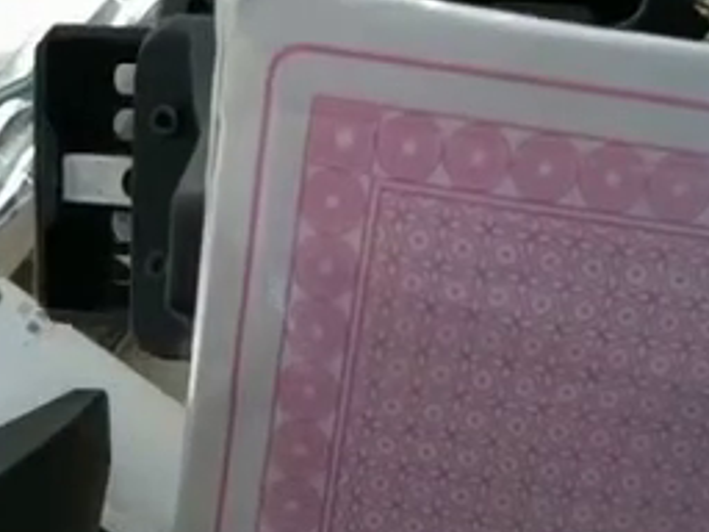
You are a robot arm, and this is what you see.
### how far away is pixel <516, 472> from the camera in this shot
8.5cm from the camera.

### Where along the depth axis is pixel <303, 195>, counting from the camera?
Maybe 8.0cm.

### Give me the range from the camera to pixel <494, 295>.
Close to 8.2cm.

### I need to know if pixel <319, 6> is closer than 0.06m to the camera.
no

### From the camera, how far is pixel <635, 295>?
Somewhere near 8.0cm.

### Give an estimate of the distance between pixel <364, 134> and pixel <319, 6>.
Somewhere around 1.1cm.

